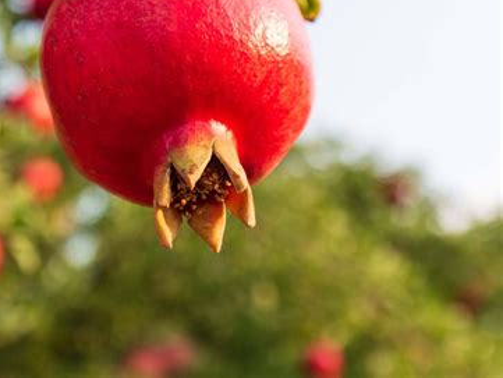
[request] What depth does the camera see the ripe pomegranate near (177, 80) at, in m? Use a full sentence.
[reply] Measured from the camera, the ripe pomegranate near (177, 80) is 0.517 m away.
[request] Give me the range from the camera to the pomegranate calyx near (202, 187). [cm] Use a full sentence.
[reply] From the lens, the pomegranate calyx near (202, 187) is about 54.1 cm away.
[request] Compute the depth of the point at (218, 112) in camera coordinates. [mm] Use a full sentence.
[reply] From the lens, the point at (218, 112) is about 524 mm away.
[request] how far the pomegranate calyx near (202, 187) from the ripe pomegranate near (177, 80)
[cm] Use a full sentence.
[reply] As the crow flies, the pomegranate calyx near (202, 187) to the ripe pomegranate near (177, 80) is 4.6 cm.
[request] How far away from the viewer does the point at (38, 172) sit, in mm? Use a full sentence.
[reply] From where the picture was taken, the point at (38, 172) is about 1944 mm away.
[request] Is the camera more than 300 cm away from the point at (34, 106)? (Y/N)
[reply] N.
